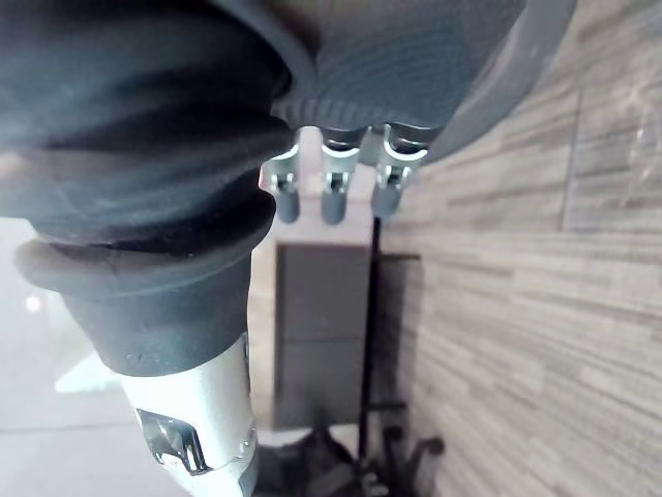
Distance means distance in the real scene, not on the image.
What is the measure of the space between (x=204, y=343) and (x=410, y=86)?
0.072m

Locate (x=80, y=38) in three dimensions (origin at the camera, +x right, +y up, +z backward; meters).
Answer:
(-0.027, 0.025, -0.034)

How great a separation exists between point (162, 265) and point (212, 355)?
0.106 ft

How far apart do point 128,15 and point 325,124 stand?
0.046 meters

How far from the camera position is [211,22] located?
0.130 ft

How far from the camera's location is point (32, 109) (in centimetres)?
3.7

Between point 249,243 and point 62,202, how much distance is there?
2.9cm

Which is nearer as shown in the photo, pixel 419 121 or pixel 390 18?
pixel 390 18

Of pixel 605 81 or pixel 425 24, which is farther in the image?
pixel 605 81

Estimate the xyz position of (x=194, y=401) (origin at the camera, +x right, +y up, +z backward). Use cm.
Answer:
(-3.2, -3.5, -7.9)

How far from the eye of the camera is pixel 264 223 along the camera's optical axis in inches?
2.52

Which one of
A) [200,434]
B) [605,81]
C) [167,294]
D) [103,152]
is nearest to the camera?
[103,152]

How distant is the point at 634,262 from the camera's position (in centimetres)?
57.5

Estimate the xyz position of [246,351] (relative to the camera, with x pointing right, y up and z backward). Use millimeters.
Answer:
(-23, -27, -95)

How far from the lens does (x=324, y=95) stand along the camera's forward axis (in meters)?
0.063

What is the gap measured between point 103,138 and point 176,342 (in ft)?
0.146

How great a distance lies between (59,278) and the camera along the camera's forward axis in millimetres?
51

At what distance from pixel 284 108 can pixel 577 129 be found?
2.801ft

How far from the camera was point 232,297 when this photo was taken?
0.232ft

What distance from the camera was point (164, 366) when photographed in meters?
0.072

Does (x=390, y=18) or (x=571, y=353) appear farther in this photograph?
(x=571, y=353)

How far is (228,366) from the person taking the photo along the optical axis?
0.080 m

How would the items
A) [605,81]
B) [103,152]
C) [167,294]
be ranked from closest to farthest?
[103,152] < [167,294] < [605,81]
